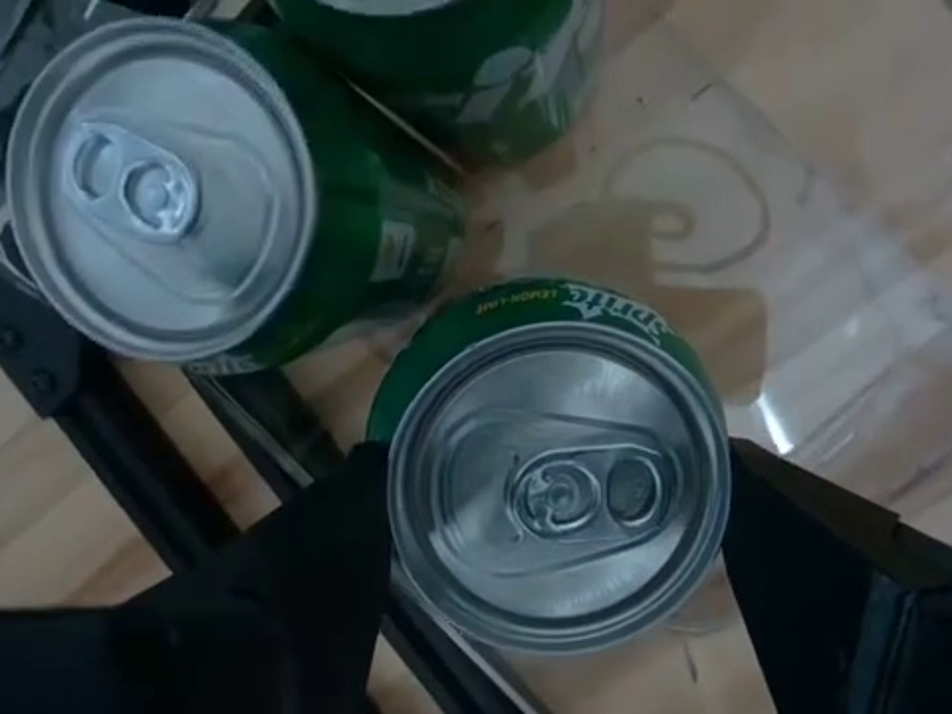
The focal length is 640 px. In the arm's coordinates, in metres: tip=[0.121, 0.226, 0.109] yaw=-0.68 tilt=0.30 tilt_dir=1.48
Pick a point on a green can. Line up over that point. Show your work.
Green can: pixel (478, 66)
Spot straight below the gripper: (540, 475)
Offset right in the image ≈ -0.014 m
Offset up in the image ≈ 0.075 m
Image right, in the arm's axes = (cos(yaw), sin(yaw)) = (cos(-0.68), sin(-0.68)) = (0.778, -0.629)
Image up, in the arm's axes = (-sin(yaw), cos(yaw)) = (0.629, 0.778)
Move = offset right × image right + offset up × image up = -0.014 × (0.778, -0.629) + 0.075 × (0.629, 0.778) = (0.036, 0.067) m
Goal = tip + move = (0.121, 0.226) + (0.036, 0.067) = (0.157, 0.293) m
Length of the move = √(0.036² + 0.067²) = 0.076 m
Already lined up (within 0.02 m)? 0.076 ≥ 0.02, so no
